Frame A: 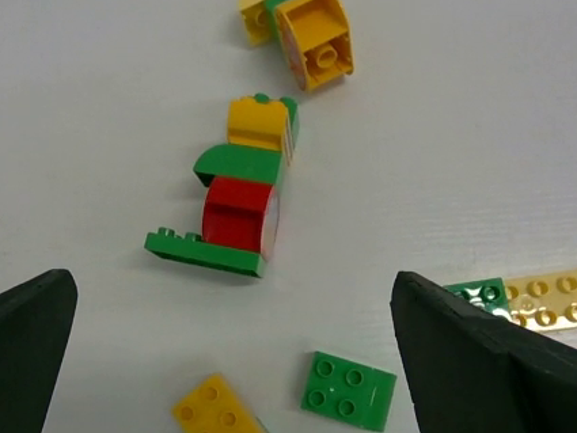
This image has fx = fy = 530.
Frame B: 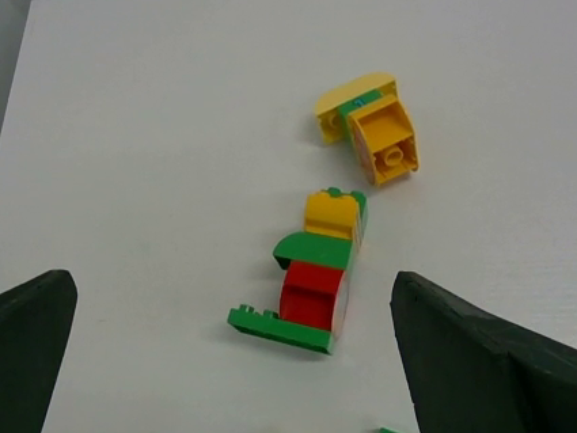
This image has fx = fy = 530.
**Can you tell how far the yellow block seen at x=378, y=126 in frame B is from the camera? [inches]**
That's 14.1 inches.

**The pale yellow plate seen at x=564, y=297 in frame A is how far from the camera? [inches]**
Looks like 11.8 inches.

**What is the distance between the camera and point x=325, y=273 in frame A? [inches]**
I'd estimate 12.6 inches.

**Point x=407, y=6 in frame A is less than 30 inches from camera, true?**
yes

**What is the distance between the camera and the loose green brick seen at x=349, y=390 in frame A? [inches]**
Its depth is about 11.1 inches.

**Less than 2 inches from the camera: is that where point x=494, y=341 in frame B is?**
no

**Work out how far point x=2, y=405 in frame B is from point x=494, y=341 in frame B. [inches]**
Around 3.8 inches.

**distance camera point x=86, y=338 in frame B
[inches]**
About 15.0 inches.

